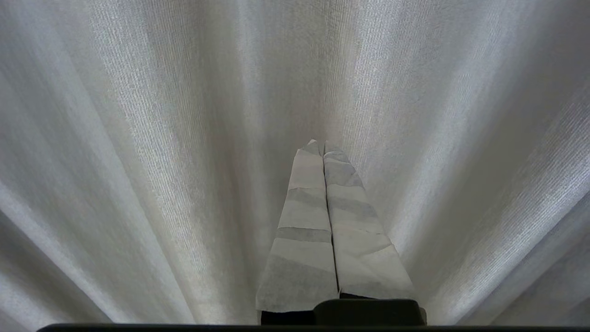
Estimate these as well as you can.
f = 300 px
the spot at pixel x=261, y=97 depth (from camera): 24.5 cm
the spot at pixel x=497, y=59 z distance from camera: 22.6 cm
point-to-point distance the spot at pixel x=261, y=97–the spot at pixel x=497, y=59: 18.4 cm
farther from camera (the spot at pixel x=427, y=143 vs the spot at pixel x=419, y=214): the spot at pixel x=419, y=214
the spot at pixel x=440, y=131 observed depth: 26.9 cm
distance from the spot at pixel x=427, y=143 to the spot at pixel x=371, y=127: 6.0 cm
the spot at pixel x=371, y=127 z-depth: 26.1 cm
